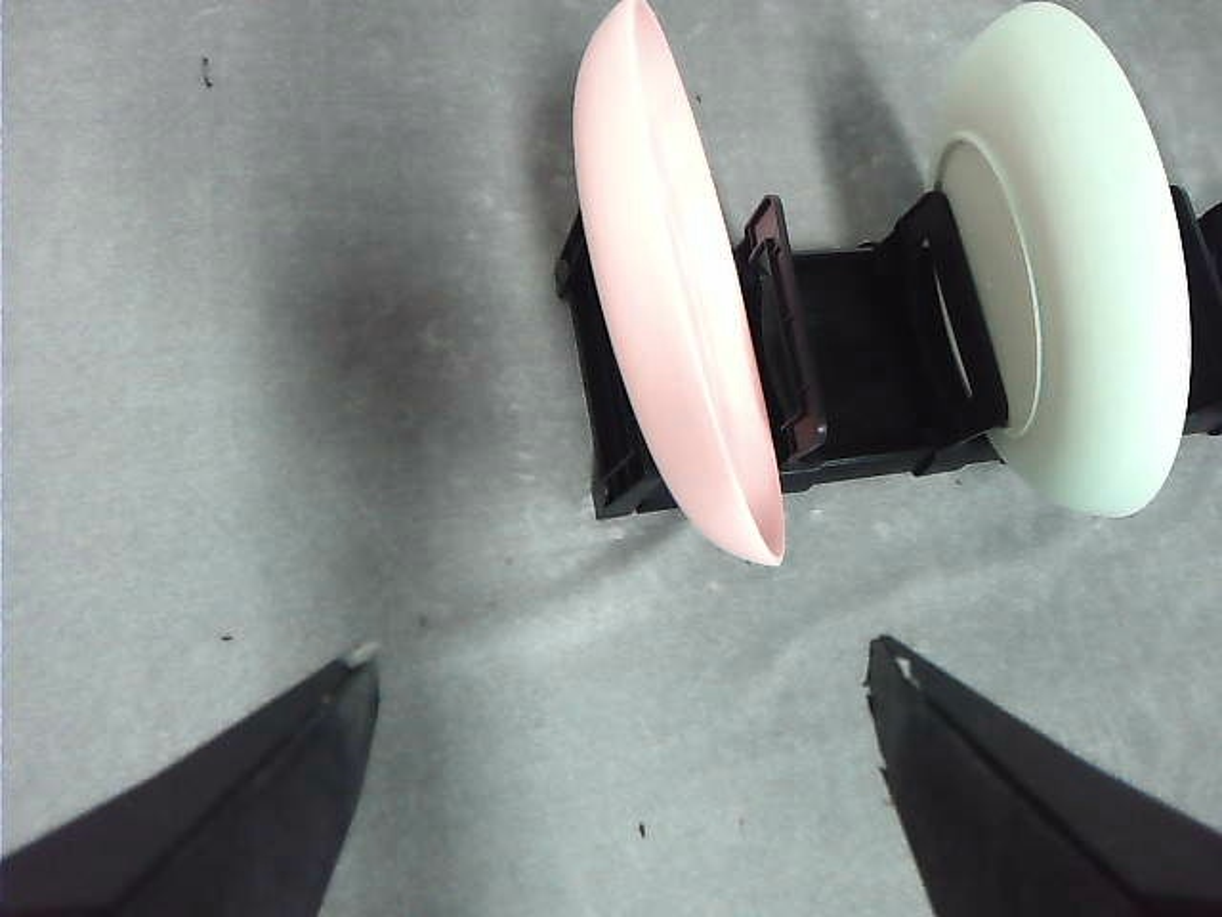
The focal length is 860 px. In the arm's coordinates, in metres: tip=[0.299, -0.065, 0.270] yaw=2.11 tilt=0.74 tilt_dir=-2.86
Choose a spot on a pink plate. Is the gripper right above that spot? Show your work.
Pink plate: pixel (652, 211)
Spot straight below the gripper: (493, 740)
Error right in the picture ≈ 0.022 m
Error up in the picture ≈ 0.126 m
Picture right, in the arm's axes = (cos(yaw), sin(yaw)) = (cos(2.11), sin(2.11)) = (-0.513, 0.858)
Picture up, in the arm's axes = (-sin(yaw), cos(yaw)) = (-0.858, -0.513)
Move = error right × picture right + error up × picture up = 0.022 × (-0.513, 0.858) + 0.126 × (-0.858, -0.513) = (-0.119, -0.046) m
New position = tip + move = (0.299, -0.065) + (-0.119, -0.046) = (0.180, -0.111) m
Length of the move = √((-0.119)² + (-0.046)²) = 0.128 m
Lined up (within 0.02 m)? 0.128 ≥ 0.02, so no
